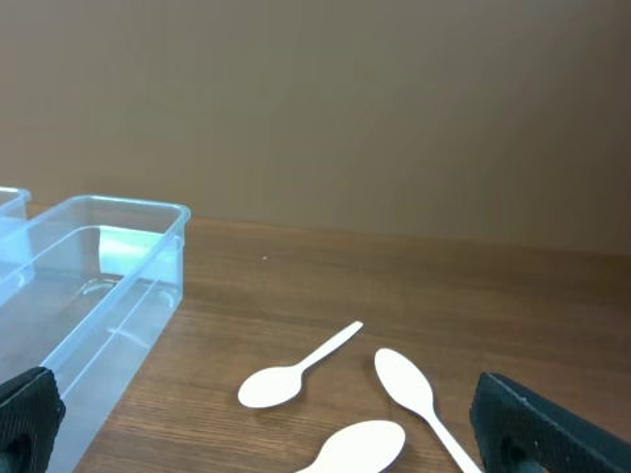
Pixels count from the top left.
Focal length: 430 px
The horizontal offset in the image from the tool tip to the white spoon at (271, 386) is 0.3 cm to the right.
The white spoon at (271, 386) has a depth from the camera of 33.7 cm.
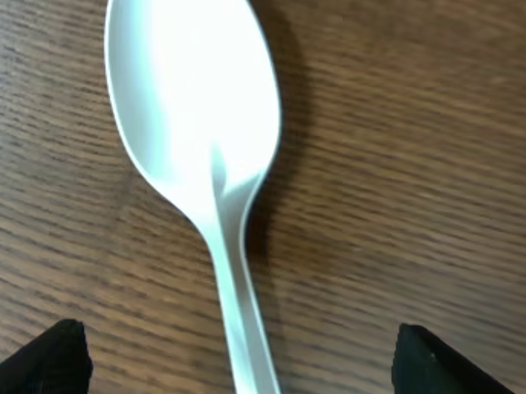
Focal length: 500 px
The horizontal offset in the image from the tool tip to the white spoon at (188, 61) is 1.2 cm to the left.
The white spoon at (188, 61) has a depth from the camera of 11.3 cm.
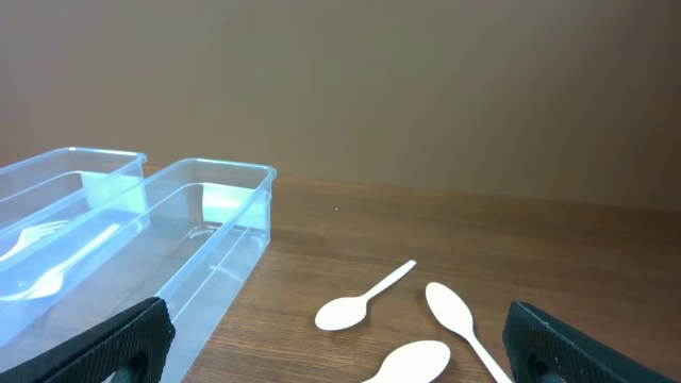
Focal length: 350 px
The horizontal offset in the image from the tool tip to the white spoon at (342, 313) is 0.3 cm to the right.
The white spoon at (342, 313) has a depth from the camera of 33.8 cm.
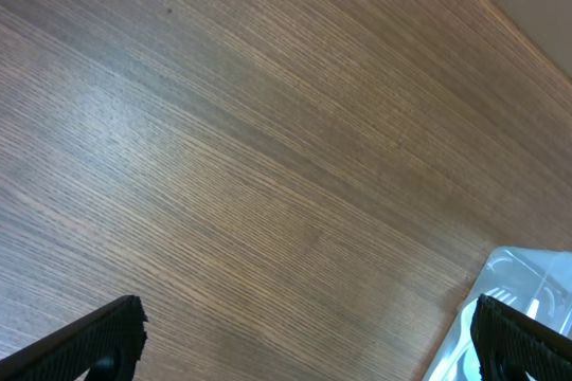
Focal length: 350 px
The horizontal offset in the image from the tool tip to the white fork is 12.9 cm to the right.
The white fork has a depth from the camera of 31.5 cm.
